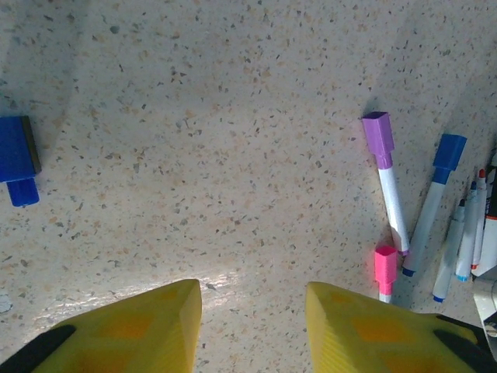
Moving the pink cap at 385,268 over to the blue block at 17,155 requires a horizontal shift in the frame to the left.
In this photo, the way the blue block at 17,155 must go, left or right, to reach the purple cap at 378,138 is right.
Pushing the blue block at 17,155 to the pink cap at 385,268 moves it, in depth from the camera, farther
